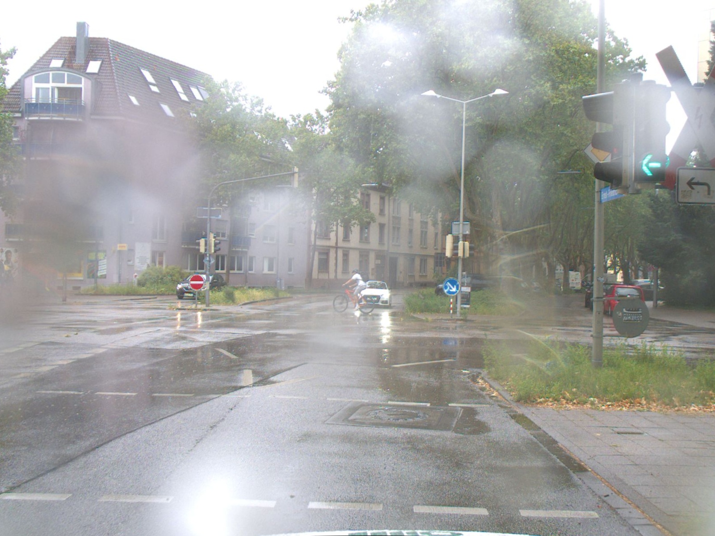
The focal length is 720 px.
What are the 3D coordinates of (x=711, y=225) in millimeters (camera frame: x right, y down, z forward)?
(19199, -2195, 38852)

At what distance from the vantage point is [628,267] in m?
6.63

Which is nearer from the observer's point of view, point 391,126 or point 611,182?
point 611,182

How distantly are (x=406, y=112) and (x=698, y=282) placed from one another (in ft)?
74.5

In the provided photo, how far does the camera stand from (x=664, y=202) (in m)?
6.51

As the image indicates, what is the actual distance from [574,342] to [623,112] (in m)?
5.33

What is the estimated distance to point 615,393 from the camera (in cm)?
884

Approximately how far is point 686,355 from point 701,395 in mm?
2176

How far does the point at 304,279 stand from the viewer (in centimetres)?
7209

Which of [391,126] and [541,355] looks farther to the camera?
[391,126]

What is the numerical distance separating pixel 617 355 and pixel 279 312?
2032cm

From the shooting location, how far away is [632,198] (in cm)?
666

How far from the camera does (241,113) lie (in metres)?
53.0

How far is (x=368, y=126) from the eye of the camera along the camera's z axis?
33.7m

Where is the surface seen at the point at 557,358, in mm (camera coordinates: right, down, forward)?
(2902, 1248, 10419)

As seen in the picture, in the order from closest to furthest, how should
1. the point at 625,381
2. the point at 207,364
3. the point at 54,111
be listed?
1. the point at 625,381
2. the point at 207,364
3. the point at 54,111

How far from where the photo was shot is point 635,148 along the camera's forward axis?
6.61m

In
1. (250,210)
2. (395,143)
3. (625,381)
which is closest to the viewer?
(625,381)

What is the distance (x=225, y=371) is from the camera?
2927 cm

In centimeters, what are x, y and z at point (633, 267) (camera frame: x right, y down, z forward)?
(255, 0, 664)

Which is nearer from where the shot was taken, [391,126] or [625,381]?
[625,381]

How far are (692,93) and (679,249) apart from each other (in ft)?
121

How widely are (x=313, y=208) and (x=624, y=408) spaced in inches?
2411
